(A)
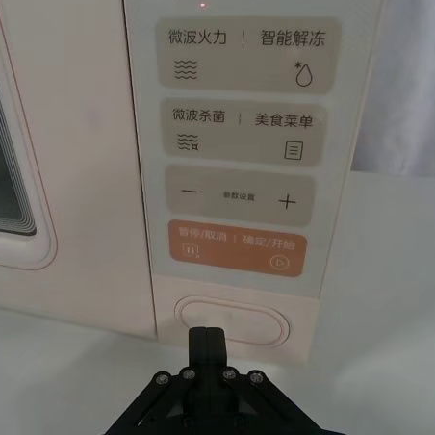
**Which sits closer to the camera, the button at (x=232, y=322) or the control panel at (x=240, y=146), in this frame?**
control panel

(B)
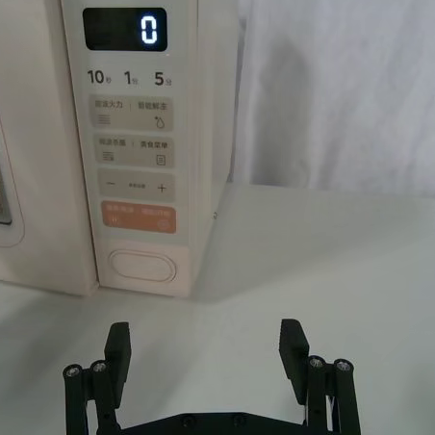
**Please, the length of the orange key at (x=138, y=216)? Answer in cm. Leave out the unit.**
5.8

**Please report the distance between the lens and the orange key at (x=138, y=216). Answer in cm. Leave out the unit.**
29.1

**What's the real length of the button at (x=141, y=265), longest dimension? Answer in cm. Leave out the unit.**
5.6

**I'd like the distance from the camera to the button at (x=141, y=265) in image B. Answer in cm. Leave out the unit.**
31.4

